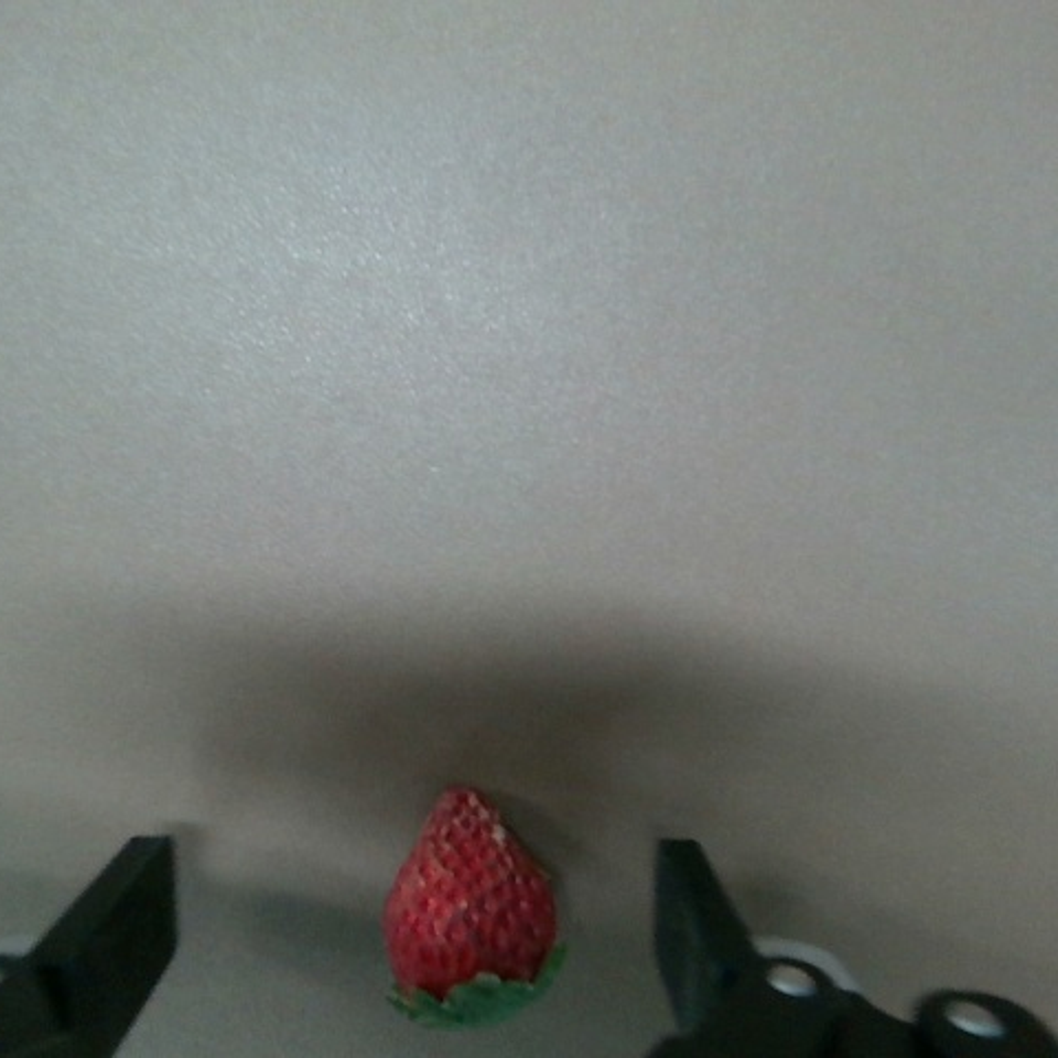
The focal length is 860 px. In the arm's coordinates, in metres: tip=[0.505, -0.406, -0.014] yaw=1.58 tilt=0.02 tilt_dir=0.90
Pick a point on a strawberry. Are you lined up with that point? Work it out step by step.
Strawberry: at (470, 909)
Spot straight below the gripper: (416, 861)
Gap right in the picture ~ 0.010 m
Gap up in the picture ~ 0.005 m, ignoring height (the point only appears below the landing spot because of the viewpoint)
Picture right, in the arm's axes = (cos(yaw), sin(yaw)) = (cos(1.58), sin(1.58)) = (-0.009, 1.000)
Picture up, in the arm's axes = (-sin(yaw), cos(yaw)) = (-1.000, -0.009)
Move = gap right * picture right + gap up * picture up = 0.010 * (-0.009, 1.000) + 0.005 * (-1.000, -0.009) = (-0.005, 0.010) m
New position = tip + move = (0.505, -0.406) + (-0.005, 0.010) = (0.500, -0.396) m
Distance to move = sqrt((-0.005)**2 + 0.010**2) = 0.011 m
Lined up (within 0.02 m)? 0.011 < 0.02, so yes
